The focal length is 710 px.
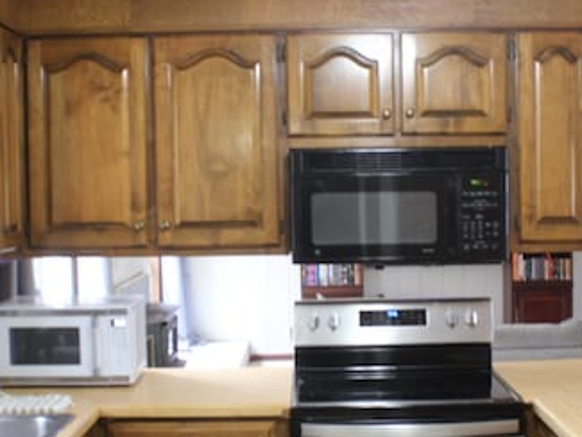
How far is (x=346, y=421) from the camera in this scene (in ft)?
7.03

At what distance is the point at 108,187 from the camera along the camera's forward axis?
251 centimetres

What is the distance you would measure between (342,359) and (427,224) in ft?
1.79

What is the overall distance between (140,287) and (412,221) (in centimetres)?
288

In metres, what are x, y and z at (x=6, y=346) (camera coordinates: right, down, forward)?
(-0.97, 0.44, 2.42)

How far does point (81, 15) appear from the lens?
250 cm

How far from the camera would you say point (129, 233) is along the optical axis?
251cm

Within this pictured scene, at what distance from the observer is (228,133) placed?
250 centimetres

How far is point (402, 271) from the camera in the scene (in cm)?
612

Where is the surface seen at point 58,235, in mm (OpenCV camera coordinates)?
(-816, 62, 2516)

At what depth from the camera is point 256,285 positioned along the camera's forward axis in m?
6.68

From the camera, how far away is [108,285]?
4.03 meters

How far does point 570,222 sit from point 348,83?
2.99 feet

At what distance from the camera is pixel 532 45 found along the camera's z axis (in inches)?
97.2

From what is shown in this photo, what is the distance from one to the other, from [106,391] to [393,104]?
139cm

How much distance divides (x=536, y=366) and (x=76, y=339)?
66.4 inches

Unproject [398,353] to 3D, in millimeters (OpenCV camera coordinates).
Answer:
(373, 471, 2453)

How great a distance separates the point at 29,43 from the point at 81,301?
92cm
